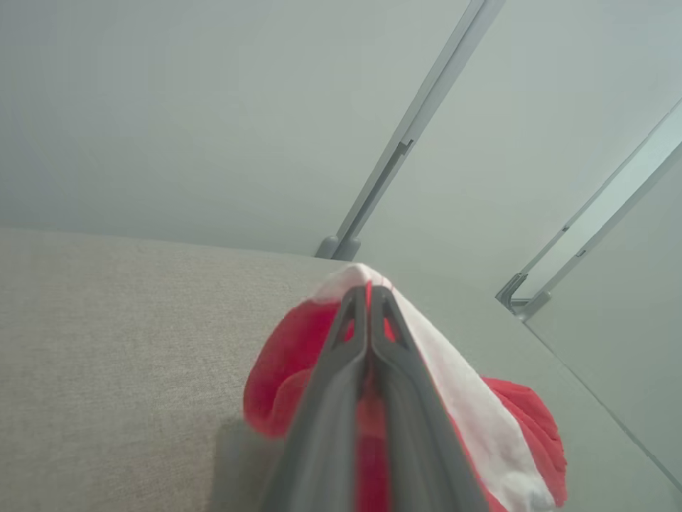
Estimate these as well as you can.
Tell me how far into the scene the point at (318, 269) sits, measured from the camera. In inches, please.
16.0 inches
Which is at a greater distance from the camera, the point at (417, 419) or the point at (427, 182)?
the point at (427, 182)
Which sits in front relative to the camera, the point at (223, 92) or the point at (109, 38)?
the point at (109, 38)
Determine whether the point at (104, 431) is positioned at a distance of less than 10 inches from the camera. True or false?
true
